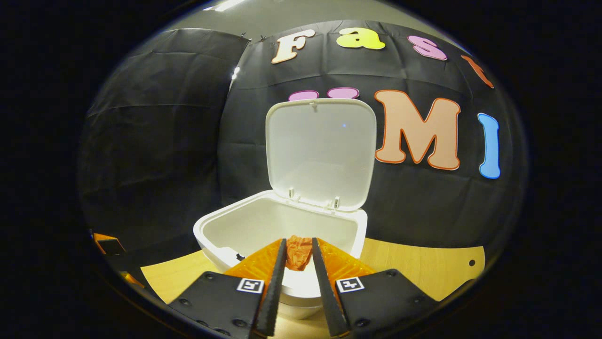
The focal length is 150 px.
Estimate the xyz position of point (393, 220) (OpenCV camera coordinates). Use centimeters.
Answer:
(37.5, 16.1, 51.1)

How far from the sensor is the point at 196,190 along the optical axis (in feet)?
2.698

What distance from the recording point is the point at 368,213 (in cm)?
56.8

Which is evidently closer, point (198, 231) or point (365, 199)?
point (198, 231)

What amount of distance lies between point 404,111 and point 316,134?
435 mm

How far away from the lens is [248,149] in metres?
0.793

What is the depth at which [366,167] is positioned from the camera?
228 mm

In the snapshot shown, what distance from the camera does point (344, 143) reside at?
0.763 feet

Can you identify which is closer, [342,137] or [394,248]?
[342,137]

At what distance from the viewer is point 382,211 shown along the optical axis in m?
0.533

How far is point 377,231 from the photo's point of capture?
55.6 centimetres

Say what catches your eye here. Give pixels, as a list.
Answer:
- bin (221, 226)

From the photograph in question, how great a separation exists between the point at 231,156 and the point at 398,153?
33.58 inches

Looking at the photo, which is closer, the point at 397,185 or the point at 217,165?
the point at 397,185

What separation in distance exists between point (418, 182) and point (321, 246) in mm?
516

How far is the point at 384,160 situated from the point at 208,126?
0.968 m

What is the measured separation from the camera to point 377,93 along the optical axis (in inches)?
17.34

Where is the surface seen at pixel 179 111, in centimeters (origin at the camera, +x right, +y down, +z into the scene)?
(-67.0, -46.9, 58.7)
